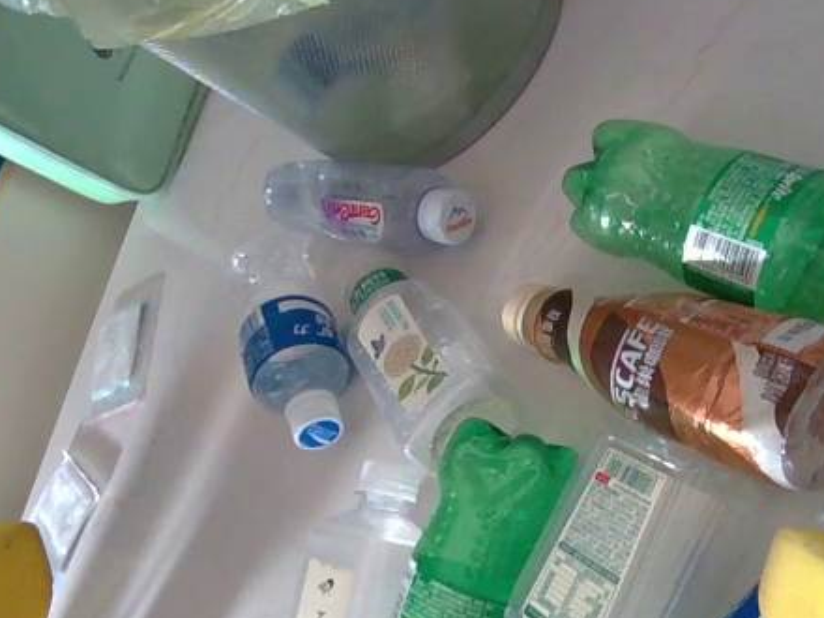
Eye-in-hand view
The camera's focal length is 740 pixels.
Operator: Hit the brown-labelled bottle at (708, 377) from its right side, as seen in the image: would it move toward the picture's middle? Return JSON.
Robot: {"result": "yes"}
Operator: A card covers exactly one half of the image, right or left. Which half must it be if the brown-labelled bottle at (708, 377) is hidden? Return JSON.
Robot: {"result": "right"}
